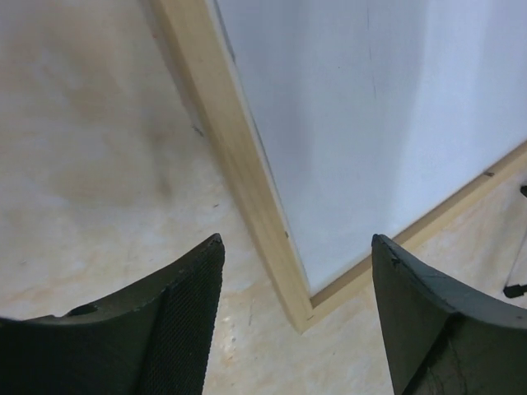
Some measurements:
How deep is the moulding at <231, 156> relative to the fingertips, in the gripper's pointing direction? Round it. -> 4 centimeters
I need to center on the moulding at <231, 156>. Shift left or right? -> Left
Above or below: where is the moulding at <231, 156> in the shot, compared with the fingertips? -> Above
